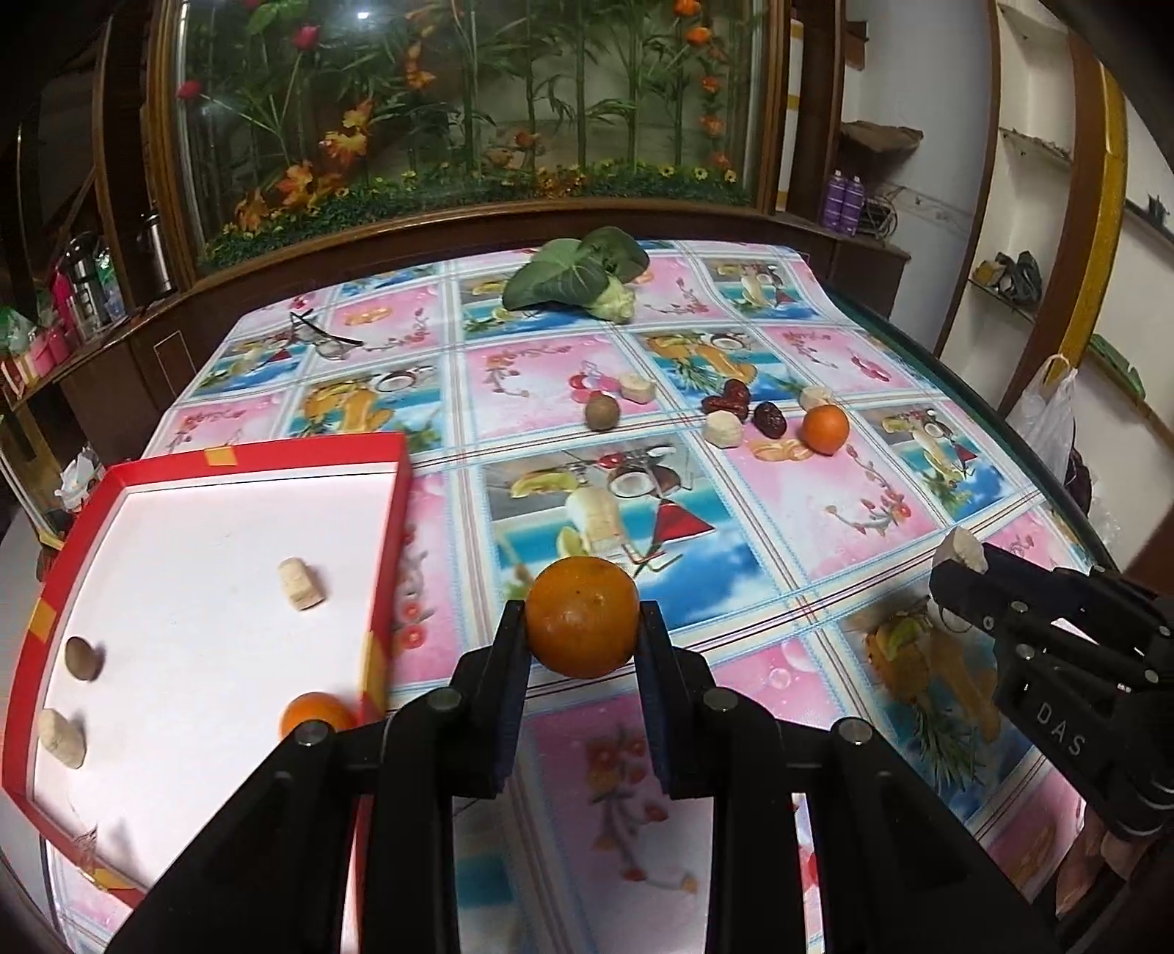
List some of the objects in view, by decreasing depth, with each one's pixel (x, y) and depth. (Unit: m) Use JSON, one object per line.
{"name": "purple bottle", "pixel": [837, 184], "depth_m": 0.983}
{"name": "purple bottle", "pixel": [854, 199], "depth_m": 0.978}
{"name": "eyeglasses", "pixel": [329, 346], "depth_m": 0.361}
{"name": "dark red date", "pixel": [734, 390], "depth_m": 0.281}
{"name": "brown nut", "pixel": [711, 403], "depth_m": 0.275}
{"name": "dark red date", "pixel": [767, 418], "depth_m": 0.265}
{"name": "brown nut", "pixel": [602, 413], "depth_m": 0.259}

